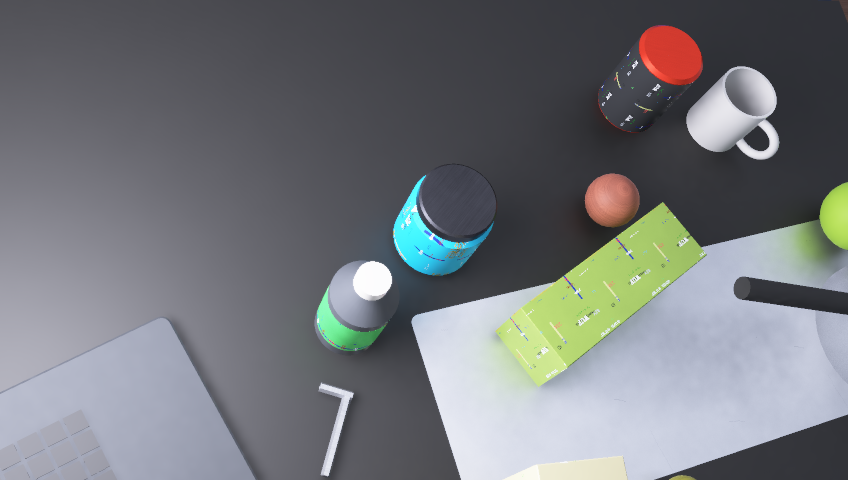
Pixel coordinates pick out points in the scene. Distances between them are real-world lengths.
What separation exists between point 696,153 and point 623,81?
14.0 cm

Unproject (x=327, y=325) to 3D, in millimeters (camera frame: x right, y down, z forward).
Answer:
(-86, 76, 817)

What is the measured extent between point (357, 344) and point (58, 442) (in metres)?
0.262

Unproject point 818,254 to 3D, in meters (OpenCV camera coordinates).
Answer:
(0.451, 0.017, 1.048)

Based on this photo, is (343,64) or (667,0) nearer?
(343,64)

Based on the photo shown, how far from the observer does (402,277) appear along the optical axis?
2.965 ft

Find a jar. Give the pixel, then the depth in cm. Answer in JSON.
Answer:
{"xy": [445, 219], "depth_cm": 83.0}

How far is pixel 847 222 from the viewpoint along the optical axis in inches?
39.63

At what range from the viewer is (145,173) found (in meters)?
0.876

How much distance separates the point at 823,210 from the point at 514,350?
0.414 metres

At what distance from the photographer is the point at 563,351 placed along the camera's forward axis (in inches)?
32.90

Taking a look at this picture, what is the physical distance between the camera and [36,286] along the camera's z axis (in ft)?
2.656

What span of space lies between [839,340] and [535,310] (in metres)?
0.365

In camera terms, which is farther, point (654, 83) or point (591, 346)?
point (654, 83)

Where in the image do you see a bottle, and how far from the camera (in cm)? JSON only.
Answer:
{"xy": [356, 307], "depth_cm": 77.1}

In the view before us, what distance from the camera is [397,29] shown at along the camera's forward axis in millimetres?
1017

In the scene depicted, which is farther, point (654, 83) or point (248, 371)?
point (654, 83)

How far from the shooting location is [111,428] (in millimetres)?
769

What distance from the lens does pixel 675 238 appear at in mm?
916
